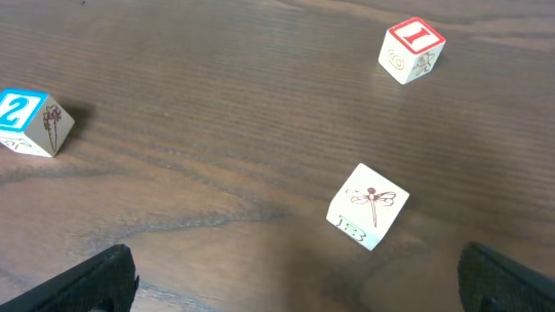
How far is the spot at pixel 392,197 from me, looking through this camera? Approx. 0.168m.
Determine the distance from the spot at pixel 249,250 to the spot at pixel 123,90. Approx. 0.152m.
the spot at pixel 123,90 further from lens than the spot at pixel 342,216 Yep.
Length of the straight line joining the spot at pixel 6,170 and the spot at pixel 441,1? Approx. 0.357m.
